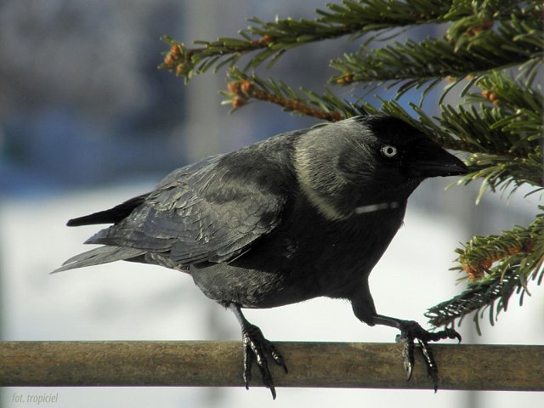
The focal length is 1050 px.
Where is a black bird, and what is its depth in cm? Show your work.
Location: (283, 223)
Opposite edges: (55, 271), (467, 169)
Size in pixels = sqrt((467 - 55)^2 + (271 - 169)^2) = 424 px
True size: about 30.0 cm
Depth = focal length * true size / size in pixels = 1050 * 30.0 / 424 = 74.3 cm
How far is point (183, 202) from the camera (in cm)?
84.2
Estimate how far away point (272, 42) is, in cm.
59.4
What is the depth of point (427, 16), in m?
0.570
